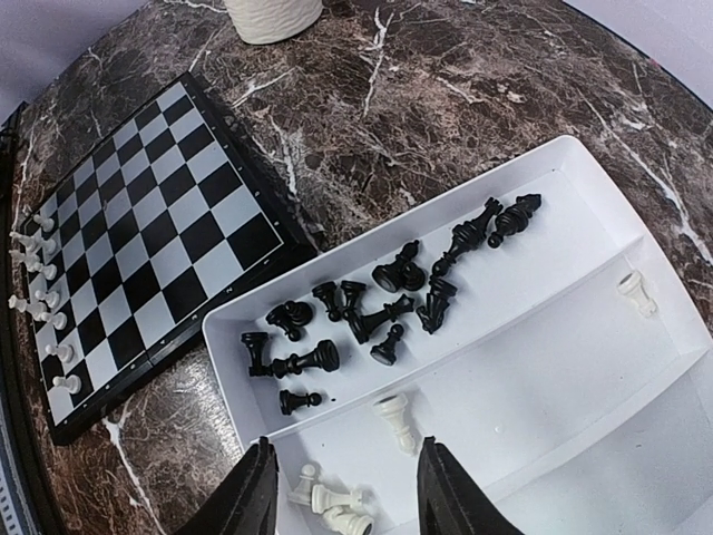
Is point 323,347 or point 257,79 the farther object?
point 257,79

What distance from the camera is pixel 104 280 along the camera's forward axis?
0.277 m

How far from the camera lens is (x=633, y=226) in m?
0.186

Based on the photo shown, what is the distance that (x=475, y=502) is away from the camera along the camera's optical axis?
0.064m

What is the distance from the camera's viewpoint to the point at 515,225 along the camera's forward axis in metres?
0.219

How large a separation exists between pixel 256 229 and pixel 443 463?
21.0cm

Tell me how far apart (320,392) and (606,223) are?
215 mm

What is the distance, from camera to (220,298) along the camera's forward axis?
0.805 ft

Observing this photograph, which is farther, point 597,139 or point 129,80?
point 129,80

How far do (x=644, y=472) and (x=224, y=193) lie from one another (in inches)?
13.62

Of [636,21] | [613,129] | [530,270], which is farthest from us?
[636,21]

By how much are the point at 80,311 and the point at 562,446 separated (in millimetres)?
370

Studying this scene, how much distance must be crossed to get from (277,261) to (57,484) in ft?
0.971

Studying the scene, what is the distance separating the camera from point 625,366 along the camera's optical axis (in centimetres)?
18.4

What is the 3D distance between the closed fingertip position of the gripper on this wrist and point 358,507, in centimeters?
12.6

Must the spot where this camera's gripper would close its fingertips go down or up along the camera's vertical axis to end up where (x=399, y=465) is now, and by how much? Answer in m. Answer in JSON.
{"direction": "down", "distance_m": 0.061}

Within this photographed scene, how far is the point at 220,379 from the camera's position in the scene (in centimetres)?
20.3

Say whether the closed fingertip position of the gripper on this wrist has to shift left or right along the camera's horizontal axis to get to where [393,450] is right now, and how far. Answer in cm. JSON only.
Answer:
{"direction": "right", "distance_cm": 2.7}

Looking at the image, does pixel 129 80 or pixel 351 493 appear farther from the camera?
pixel 129 80

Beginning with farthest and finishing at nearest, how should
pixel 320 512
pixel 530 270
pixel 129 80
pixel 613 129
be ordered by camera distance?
pixel 129 80 → pixel 613 129 → pixel 530 270 → pixel 320 512

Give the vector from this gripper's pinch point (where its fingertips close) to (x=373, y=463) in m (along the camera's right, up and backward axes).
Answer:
(0.016, -0.060, -0.107)

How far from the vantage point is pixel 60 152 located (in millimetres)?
405

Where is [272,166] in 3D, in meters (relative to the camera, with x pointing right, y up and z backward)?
(-0.059, 0.081, -0.296)

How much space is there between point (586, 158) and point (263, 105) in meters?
0.273

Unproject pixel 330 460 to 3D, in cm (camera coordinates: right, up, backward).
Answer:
(-0.9, -11.4, -20.6)

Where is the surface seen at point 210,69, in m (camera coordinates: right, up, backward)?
(-0.153, 0.223, -0.372)

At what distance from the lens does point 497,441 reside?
0.190m
